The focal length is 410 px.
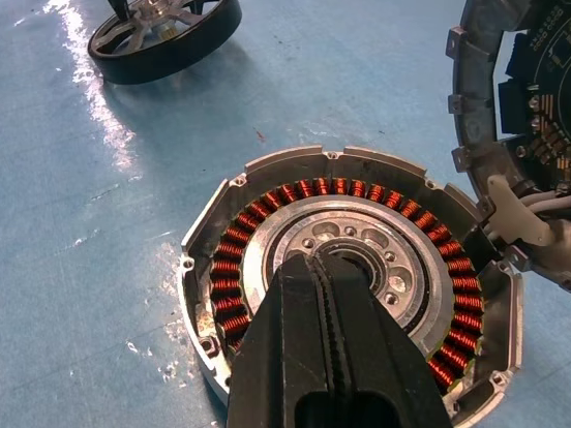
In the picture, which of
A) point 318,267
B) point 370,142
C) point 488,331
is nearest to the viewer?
point 318,267

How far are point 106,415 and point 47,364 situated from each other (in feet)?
0.087

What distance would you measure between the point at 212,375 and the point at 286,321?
3.7 cm

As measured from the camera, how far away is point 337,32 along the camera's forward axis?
26.2 cm

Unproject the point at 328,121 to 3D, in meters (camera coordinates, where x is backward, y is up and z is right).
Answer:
(-0.207, 0.046, 0.021)

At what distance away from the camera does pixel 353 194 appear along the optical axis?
14.1 cm

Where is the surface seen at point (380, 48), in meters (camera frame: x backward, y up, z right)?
(-0.252, 0.101, 0.057)

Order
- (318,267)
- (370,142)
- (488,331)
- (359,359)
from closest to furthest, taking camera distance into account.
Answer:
(359,359) → (318,267) → (488,331) → (370,142)

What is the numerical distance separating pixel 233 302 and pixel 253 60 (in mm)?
169

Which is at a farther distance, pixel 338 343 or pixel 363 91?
pixel 363 91

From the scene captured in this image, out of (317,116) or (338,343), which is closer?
(338,343)

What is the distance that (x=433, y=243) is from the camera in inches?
5.18

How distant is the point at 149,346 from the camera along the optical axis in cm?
13.2

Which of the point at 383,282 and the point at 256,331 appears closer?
the point at 256,331

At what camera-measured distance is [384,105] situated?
21.6 centimetres

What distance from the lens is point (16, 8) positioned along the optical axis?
27.0 cm

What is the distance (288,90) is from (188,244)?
0.133 m

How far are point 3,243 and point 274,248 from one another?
110mm

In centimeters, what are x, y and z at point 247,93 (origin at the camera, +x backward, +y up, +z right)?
(-21.8, 6.4, -2.0)

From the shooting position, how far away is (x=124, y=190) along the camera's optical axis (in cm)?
17.2

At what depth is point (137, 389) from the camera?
123 millimetres

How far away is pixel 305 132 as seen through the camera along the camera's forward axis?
200 millimetres

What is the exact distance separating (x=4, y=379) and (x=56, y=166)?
9.5 centimetres
